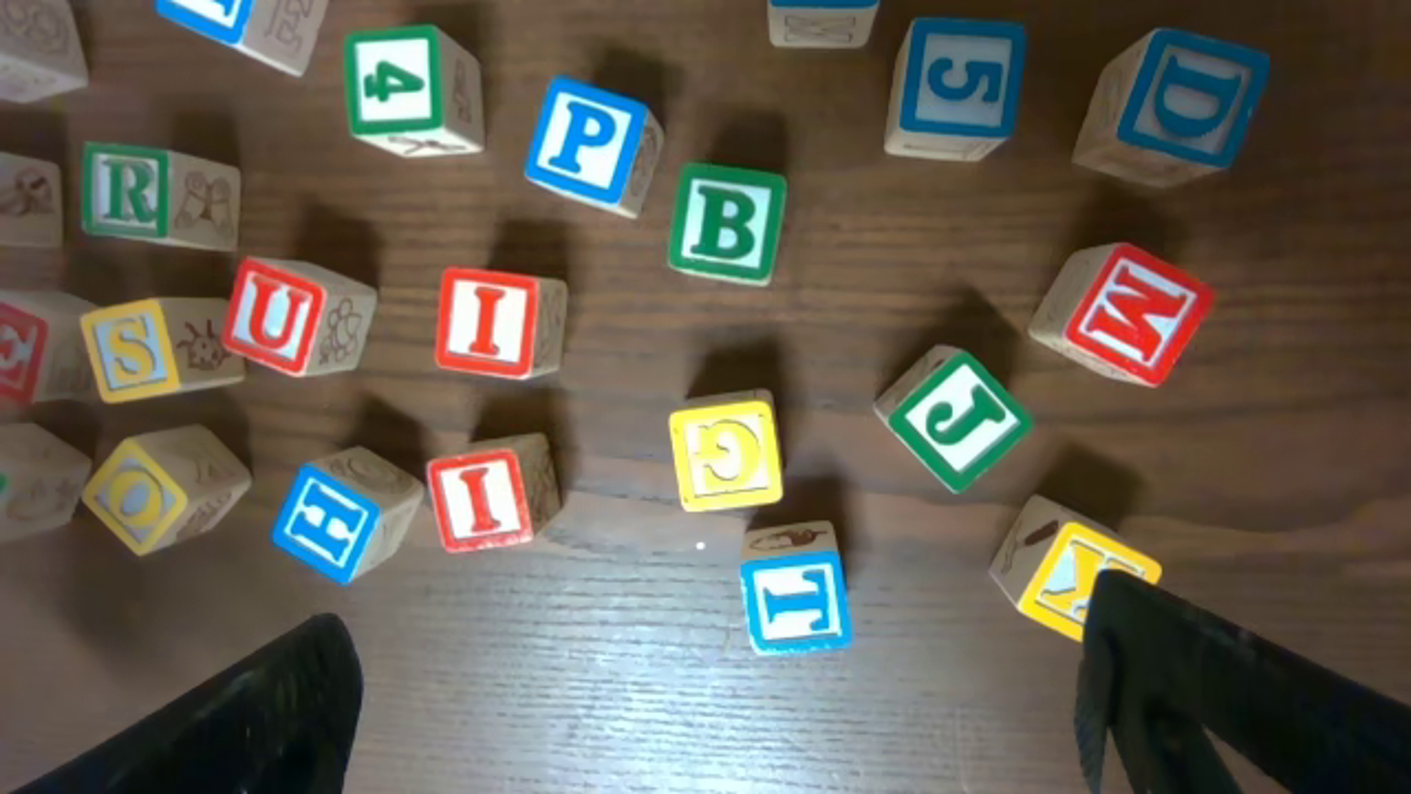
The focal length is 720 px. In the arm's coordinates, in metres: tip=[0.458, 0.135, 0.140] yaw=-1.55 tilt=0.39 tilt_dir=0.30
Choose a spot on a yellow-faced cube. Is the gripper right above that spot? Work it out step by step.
Yellow-faced cube: pixel (722, 426)
Going straight down, the gripper lands at: (745, 491)
Gap right in the picture ~ -0.007 m
Gap up in the picture ~ 0.019 m
Picture right, in the arm's axes = (cos(yaw), sin(yaw)) = (cos(-1.55), sin(-1.55)) = (0.021, -1.000)
Picture up, in the arm's axes = (-sin(yaw), cos(yaw)) = (1.000, 0.021)
Move = gap right * picture right + gap up * picture up = -0.007 * (0.021, -1.000) + 0.019 * (1.000, 0.021) = (0.019, 0.007) m
Goal = tip + move = (0.458, 0.135) + (0.019, 0.007) = (0.477, 0.142) m
Distance to move = sqrt(0.019**2 + 0.007**2) = 0.02025 m
Lined up (within 0.02 m)? 0.02025 >= 0.02, so no
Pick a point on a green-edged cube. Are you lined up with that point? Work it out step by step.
Green-edged cube: pixel (728, 223)
Going straight down, the gripper lands at: (745, 491)
Gap right in the picture ~ -0.004 m
Gap up in the picture ~ 0.077 m
Picture right, in the arm's axes = (cos(yaw), sin(yaw)) = (cos(-1.55), sin(-1.55)) = (0.021, -1.000)
Picture up, in the arm's axes = (-sin(yaw), cos(yaw)) = (1.000, 0.021)
Move = gap right * picture right + gap up * picture up = -0.004 * (0.021, -1.000) + 0.077 * (1.000, 0.021) = (0.077, 0.006) m
Goal = tip + move = (0.458, 0.135) + (0.077, 0.006) = (0.535, 0.141) m
Distance to move = sqrt(0.077**2 + 0.006**2) = 0.077 m
Lined up (within 0.02 m)? 0.077 >= 0.02, so no
